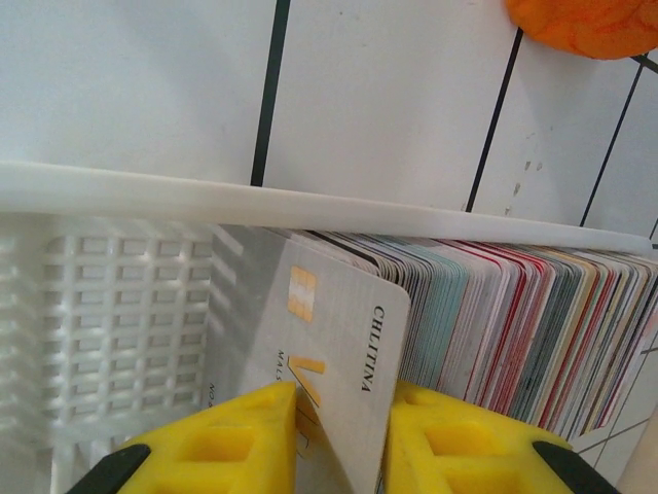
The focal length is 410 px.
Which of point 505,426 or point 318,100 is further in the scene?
point 318,100

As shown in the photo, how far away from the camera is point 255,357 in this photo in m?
0.104

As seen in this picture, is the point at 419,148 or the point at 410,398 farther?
the point at 419,148

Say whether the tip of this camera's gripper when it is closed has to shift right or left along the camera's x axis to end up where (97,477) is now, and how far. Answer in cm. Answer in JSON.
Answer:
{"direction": "left", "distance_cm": 3.5}

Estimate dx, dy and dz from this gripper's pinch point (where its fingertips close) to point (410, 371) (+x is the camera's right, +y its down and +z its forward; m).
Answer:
(0.018, -0.005, 0.007)

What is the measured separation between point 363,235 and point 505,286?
0.137 ft

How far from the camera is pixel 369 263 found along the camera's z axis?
0.083m

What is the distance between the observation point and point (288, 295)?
9.1 cm

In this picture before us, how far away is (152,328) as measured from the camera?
0.120 m

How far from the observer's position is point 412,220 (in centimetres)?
10.6

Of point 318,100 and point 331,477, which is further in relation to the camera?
point 318,100

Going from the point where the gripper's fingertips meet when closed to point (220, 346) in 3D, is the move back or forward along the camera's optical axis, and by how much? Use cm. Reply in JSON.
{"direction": "forward", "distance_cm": 2.8}

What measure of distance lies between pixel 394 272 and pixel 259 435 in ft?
0.134

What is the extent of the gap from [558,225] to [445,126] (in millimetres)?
55

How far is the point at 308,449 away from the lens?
89 millimetres

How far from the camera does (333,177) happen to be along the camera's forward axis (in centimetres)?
13.8

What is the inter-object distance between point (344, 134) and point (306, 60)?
2.6 cm

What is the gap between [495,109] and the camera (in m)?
0.166

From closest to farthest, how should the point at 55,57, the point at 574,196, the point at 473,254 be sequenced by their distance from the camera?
the point at 55,57
the point at 473,254
the point at 574,196

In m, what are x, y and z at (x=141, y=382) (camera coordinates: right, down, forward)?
(-0.058, 0.040, 0.124)

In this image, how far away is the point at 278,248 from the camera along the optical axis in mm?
93

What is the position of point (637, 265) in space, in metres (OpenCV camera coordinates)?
(0.124, 0.005, 0.161)

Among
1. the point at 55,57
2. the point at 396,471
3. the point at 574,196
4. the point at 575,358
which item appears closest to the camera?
the point at 396,471

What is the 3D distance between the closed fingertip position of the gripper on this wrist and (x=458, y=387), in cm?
4.2

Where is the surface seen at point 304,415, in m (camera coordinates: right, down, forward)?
(-0.005, 0.036, 0.089)

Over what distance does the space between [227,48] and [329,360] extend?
85 mm

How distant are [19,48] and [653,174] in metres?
0.321
